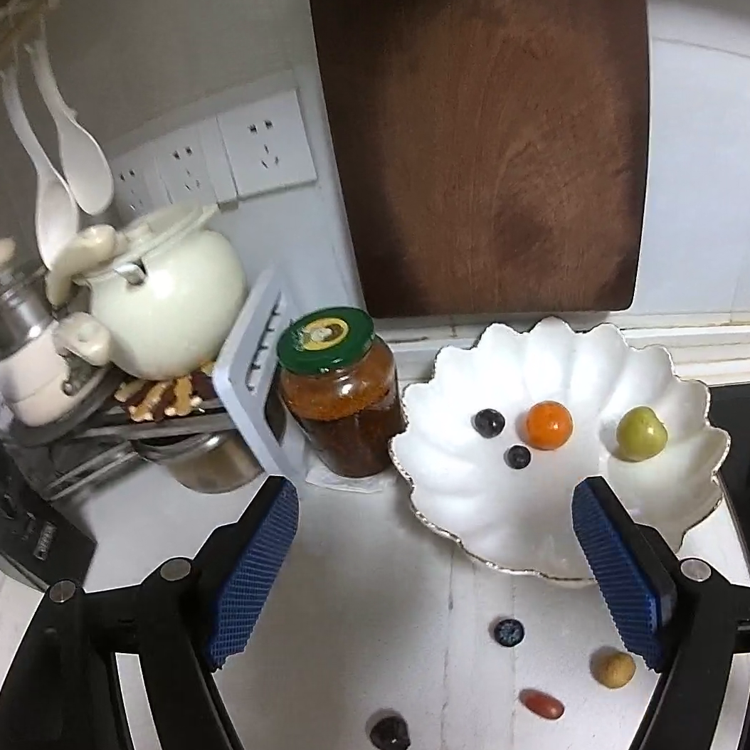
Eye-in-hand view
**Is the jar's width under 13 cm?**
yes

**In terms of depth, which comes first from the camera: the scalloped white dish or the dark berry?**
the dark berry

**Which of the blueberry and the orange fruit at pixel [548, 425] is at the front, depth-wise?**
the blueberry

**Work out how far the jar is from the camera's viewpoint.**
~33.5 cm

